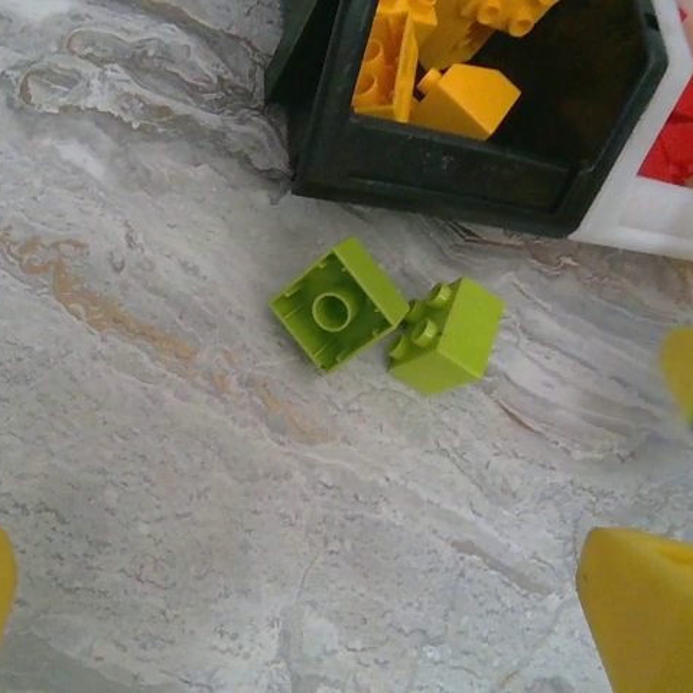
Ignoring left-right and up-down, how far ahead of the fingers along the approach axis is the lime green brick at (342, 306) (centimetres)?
Approx. 10.5 centimetres.

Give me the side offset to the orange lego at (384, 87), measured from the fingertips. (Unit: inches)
Right: 1.3 inches.

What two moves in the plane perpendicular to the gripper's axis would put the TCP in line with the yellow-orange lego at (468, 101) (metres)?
Right: 0.066 metres, up: 0.064 metres.

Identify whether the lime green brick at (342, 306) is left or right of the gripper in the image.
Right.

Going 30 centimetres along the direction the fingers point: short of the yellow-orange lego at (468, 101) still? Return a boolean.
False

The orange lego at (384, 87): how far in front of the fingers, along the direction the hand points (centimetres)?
Approx. 16.1 centimetres.

